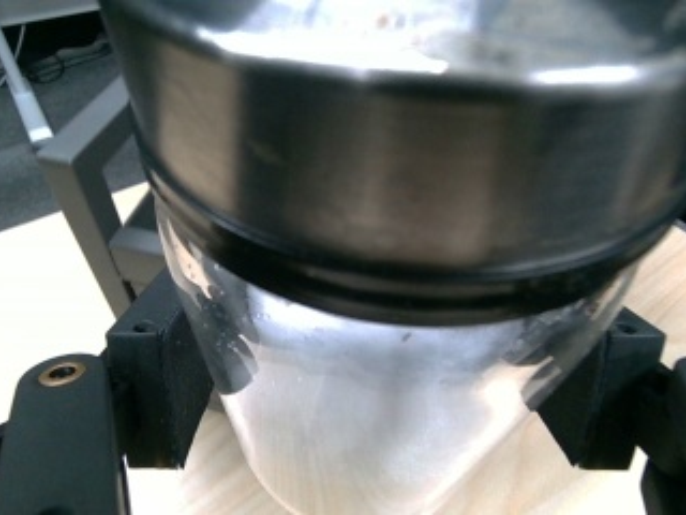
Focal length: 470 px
[INFO] depth order point (97, 26) vs point (652, 477) - farther: point (97, 26)
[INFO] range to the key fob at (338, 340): no key fob in view
[INFO] point (221, 471) to the metal lid at (404, 215) straight line: 10.6 in
[INFO] Euclidean distance point (299, 432) to point (103, 316): 11.6 in
